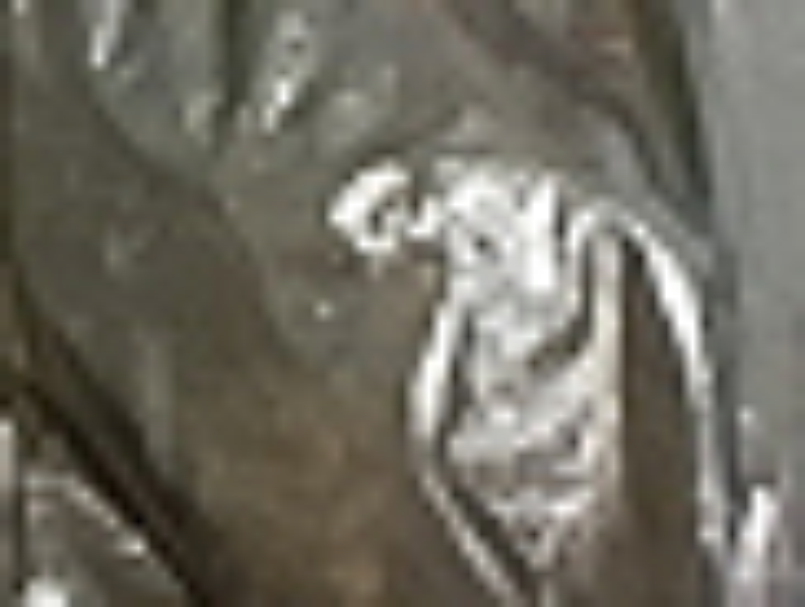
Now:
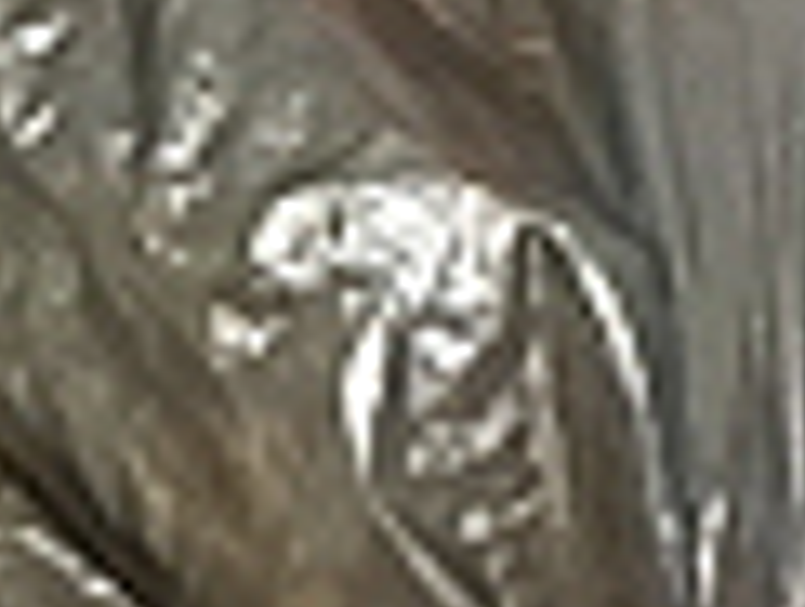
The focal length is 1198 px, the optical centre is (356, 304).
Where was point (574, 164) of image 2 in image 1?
moved
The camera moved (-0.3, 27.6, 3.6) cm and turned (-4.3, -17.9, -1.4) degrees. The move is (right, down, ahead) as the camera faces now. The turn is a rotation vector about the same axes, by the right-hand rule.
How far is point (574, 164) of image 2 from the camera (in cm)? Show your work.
In image 1: it moved, so can't triangulate
Estimated depth: about 12.3 cm
